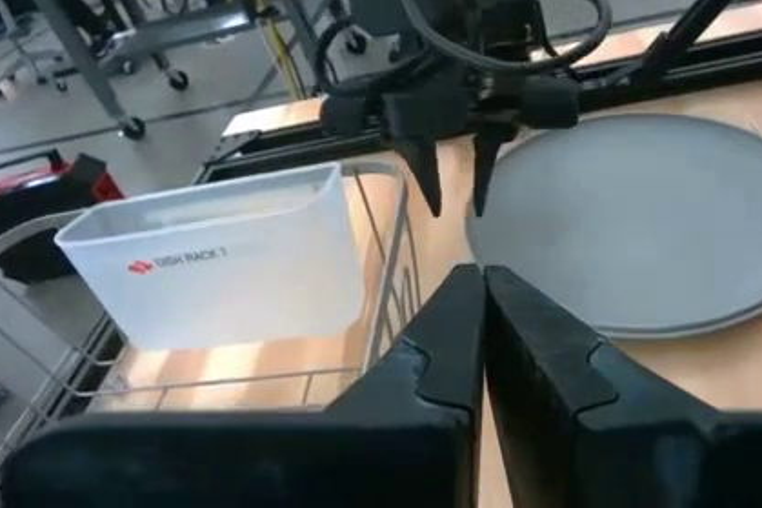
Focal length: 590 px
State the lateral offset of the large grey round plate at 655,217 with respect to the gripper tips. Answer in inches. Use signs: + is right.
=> +6.7
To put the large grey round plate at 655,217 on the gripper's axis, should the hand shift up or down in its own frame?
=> down
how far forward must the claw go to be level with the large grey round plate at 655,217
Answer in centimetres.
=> 34.1
